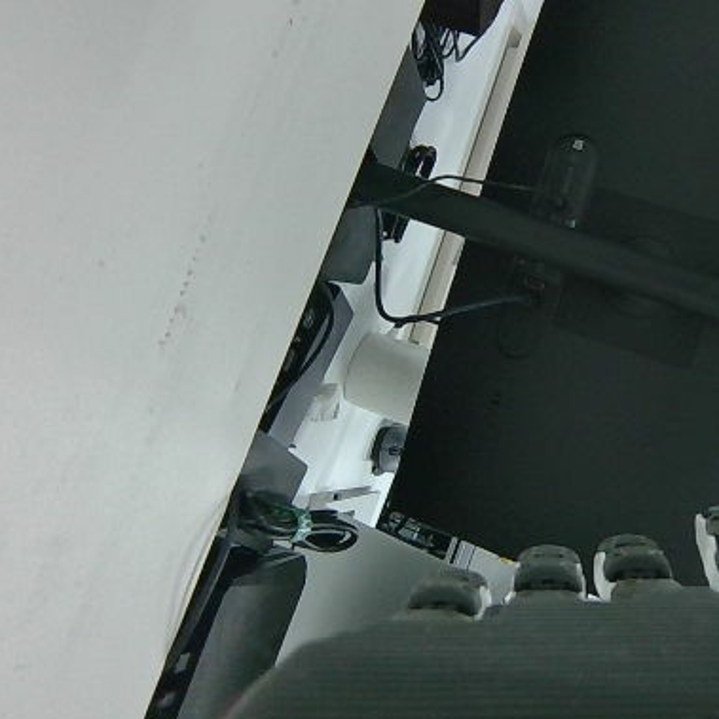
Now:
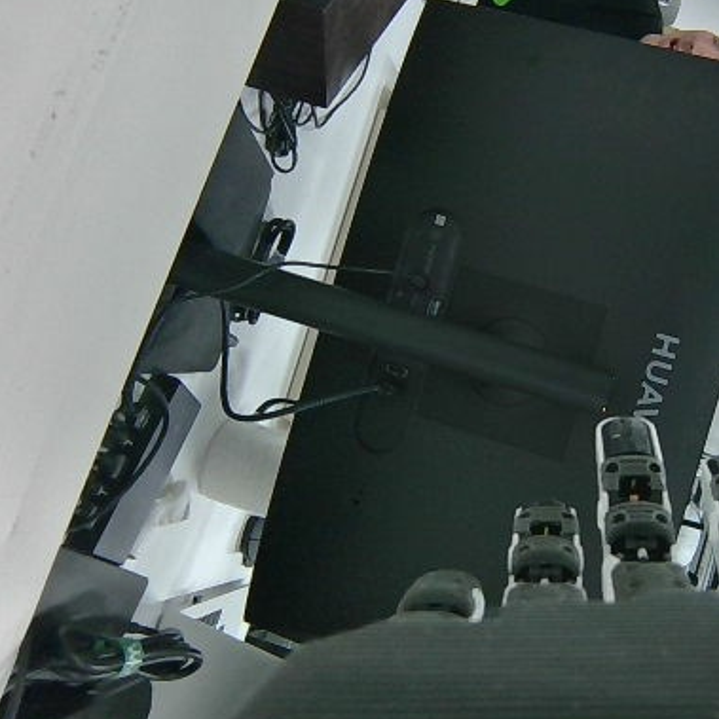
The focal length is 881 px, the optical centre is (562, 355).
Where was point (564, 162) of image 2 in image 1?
[698, 88]
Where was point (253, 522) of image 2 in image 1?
[383, 433]
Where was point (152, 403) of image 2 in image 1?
[319, 304]
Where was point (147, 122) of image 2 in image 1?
[352, 34]
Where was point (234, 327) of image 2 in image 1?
[382, 243]
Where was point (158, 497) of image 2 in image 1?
[315, 395]
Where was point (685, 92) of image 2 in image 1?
out of view
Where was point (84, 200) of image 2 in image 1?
[305, 100]
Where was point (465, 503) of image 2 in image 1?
[595, 407]
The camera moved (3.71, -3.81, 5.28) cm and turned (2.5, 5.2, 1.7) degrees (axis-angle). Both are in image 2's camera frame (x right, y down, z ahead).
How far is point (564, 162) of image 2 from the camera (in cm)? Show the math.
Match in image 1: (698, 88)
Lens distortion: small
Without the rotation = (698, 88) rotated by (-2.5, -5.2, -1.7) degrees = (609, 129)
Parallax in x = 609 - 564 = 45 px
Pixels from centre = 609 - 562 = 47 px
Depth = (focal length * move right - pixels from centre * move ahead) / parallax = (881 * 3.71 - 47 * 5.28) / 45 = (3268.51 - 248.16) / 45 = 3020.35 / 45 = 67.1 cm
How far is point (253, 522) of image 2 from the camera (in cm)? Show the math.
Match in image 1: (383, 433)
Lens distortion: small
Without the rotation = (383, 433) rotated by (-2.5, -5.2, -1.7) degrees = (300, 481)
Parallax in x = 300 - 253 = 47 px
Pixels from centre = 300 - 562 = -262 px
Depth = (focal length * move right - pixels from centre * move ahead) / parallax = (881 * 3.71 - (-262) * 5.28) / 47 = (3268.51 - (-1383.36)) / 47 = 4651.87 / 47 = 99.0 cm
